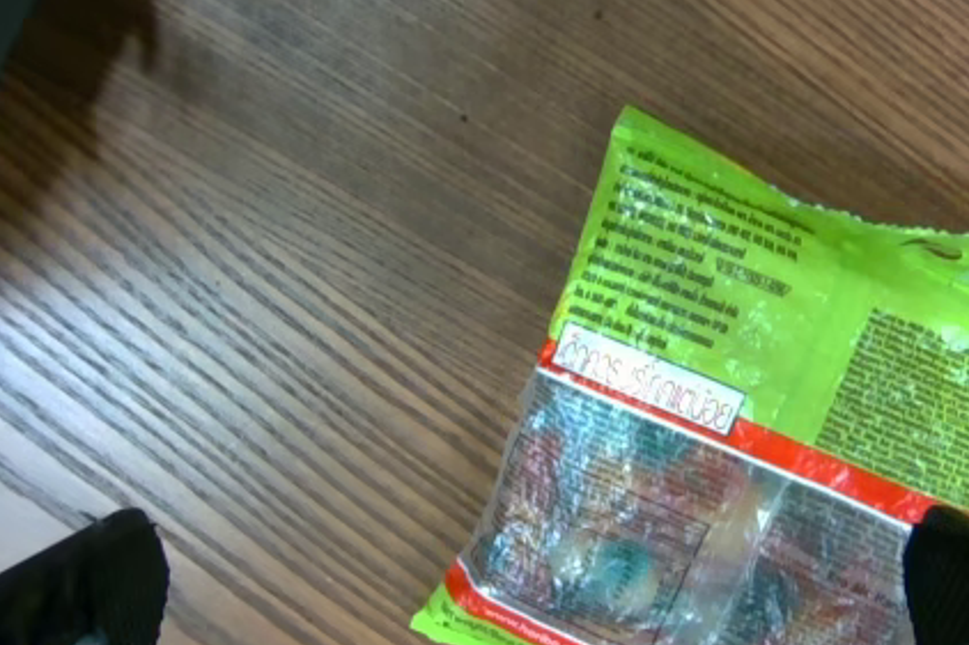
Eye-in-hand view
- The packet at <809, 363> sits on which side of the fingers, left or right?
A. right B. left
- A. right
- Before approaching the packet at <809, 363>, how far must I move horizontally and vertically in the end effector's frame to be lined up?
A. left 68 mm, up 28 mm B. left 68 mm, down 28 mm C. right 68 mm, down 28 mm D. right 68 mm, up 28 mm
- C. right 68 mm, down 28 mm
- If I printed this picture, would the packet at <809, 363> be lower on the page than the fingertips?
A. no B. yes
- A. no
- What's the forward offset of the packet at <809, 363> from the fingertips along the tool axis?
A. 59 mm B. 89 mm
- B. 89 mm
